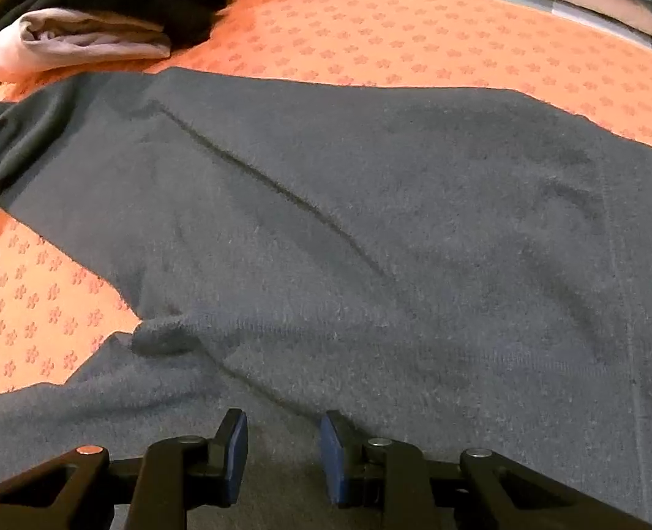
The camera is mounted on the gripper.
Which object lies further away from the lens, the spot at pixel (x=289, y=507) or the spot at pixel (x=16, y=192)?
Depth comparison of the spot at pixel (x=289, y=507) and the spot at pixel (x=16, y=192): the farther is the spot at pixel (x=16, y=192).

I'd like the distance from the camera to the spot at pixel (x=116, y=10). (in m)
The distance from the camera to the spot at pixel (x=116, y=10) is 0.295 m.

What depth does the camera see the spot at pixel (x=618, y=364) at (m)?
Seen from the camera, the spot at pixel (x=618, y=364) lies at a depth of 0.171 m.

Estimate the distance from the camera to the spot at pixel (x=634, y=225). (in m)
Relative to the camera, the spot at pixel (x=634, y=225) sits at a depth of 0.201 m.

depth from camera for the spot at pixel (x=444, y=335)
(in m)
Looking through the camera, the spot at pixel (x=444, y=335) is about 0.190 m away.

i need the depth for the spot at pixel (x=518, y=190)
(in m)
From where the picture was taken, the spot at pixel (x=518, y=190) is about 0.219 m away.

